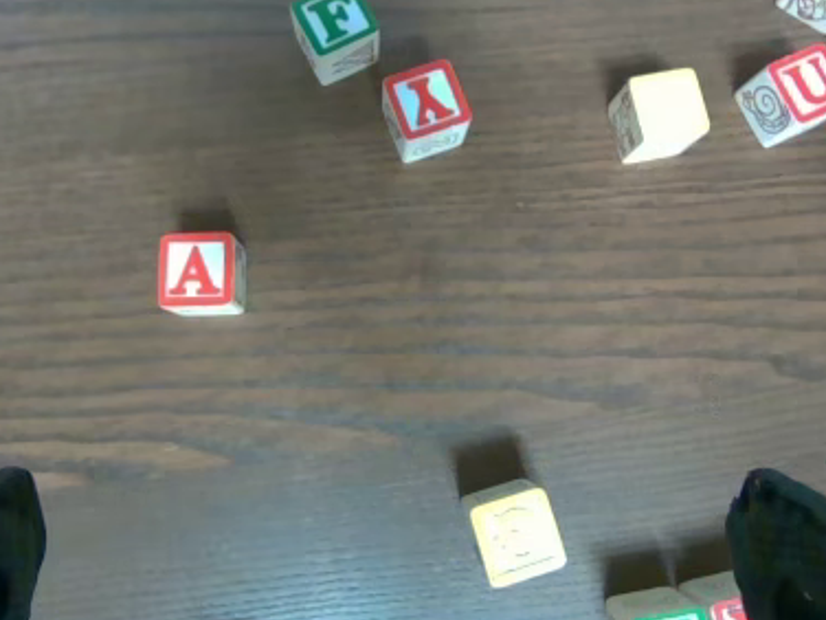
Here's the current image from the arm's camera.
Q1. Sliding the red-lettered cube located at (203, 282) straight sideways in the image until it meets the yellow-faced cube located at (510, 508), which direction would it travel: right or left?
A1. right

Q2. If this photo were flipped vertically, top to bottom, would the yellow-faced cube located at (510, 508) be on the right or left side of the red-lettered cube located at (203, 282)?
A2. right

